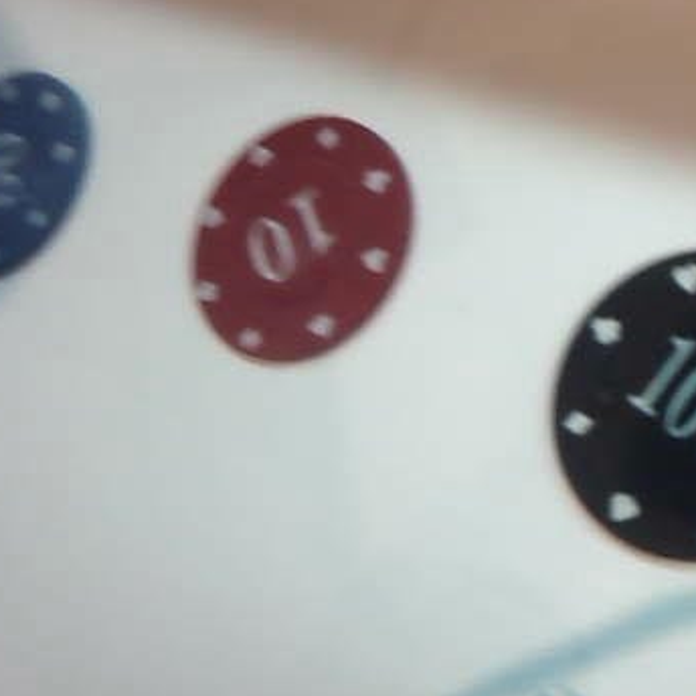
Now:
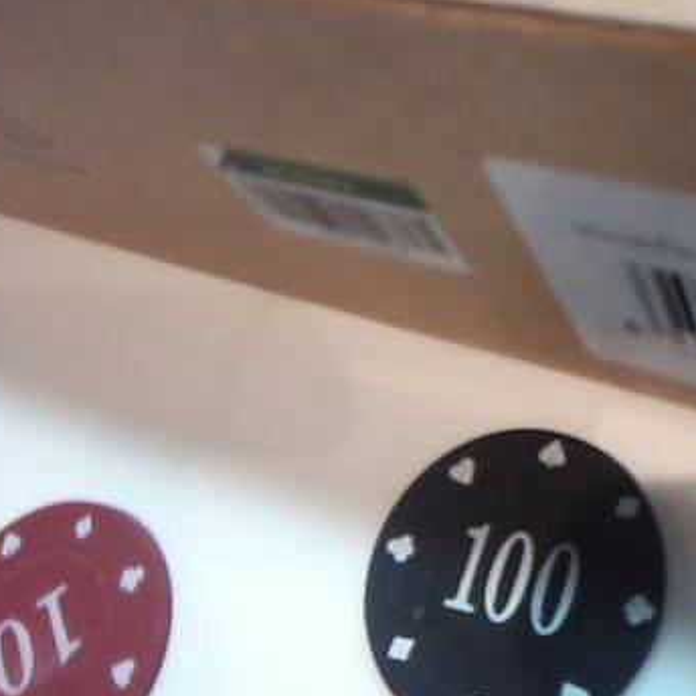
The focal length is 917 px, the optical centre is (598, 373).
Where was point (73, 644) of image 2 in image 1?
[327, 239]
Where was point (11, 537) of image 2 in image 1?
[260, 149]
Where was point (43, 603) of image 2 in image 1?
[296, 206]
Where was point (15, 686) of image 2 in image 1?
[275, 274]
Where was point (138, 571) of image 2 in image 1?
[384, 178]
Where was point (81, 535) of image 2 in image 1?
[328, 147]
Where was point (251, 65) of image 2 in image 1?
out of view
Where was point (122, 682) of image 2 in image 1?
[374, 270]
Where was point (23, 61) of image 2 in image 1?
out of view
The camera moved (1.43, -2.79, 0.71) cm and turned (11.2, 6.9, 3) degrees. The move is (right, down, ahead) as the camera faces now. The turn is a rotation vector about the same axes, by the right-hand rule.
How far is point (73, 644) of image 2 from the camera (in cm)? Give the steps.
Same point in image 1: (327, 239)
Lens distortion: small
Without the rotation = (327, 239) rotated by (-11.2, -6.9, -3) degrees = (202, 435)
Disparity in y = 435 - 644 = -209 px
Pixels from centre = 435 - 373 = 62 px
Depth = (focal length × move down - pixels from centre × move ahead) / disparity = (917 × (-2.79) - 62 × 0.71) / (-209) = (-2558.43 - 44.02) / (-209) = -2602.45 / (-209) = 12.5 cm
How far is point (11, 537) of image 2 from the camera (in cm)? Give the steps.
Same point in image 1: (260, 149)
Lens distortion: small
Without the rotation = (260, 149) rotated by (-11.2, -6.9, -3) degrees = (132, 347)
Disparity in y = 347 - 537 = -190 px
Pixels from centre = 347 - 373 = -26 px
Depth = (focal length × move down - pixels from centre × move ahead) / disparity = (917 × (-2.79) - (-26) × 0.71) / (-190) = (-2558.43 - (-18.46)) / (-190) = -2539.97 / (-190) = 13.4 cm
